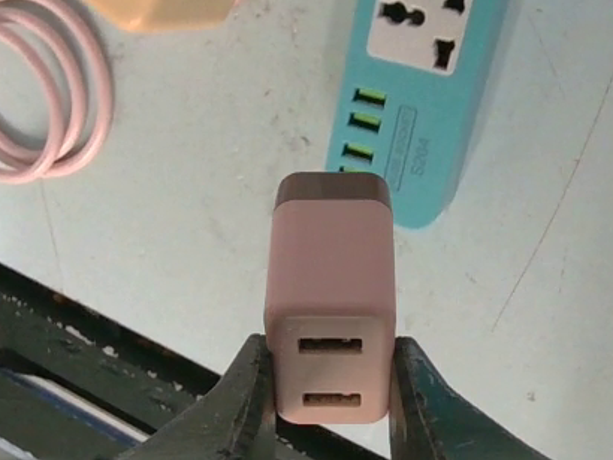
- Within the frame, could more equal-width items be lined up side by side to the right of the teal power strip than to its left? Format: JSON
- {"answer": "no"}
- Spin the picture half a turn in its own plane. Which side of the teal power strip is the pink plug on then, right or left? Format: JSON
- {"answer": "right"}
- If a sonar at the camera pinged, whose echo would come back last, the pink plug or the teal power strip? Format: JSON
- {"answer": "the teal power strip"}
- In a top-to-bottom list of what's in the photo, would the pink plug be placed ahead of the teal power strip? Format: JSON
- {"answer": "no"}
